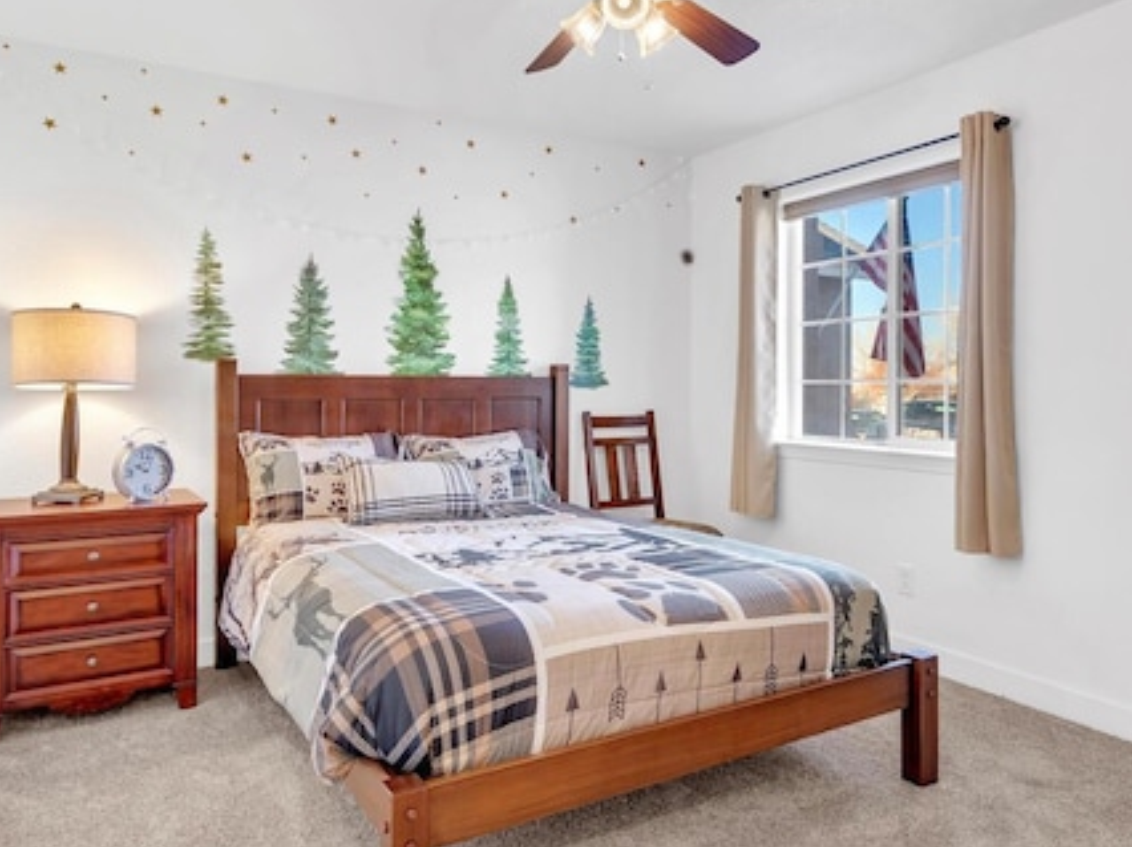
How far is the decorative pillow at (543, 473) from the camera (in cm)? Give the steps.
Edge pixels: (528, 448), (548, 507)
Actual size: about 27.9 cm
Apparent size = sqrt((548 - 528)^2 + (507 - 448)^2) = 62 px
Focal length: about 900 px
Depth = focal length * actual size / apparent size = 900 * 27.9 / 62 = 405.0 cm
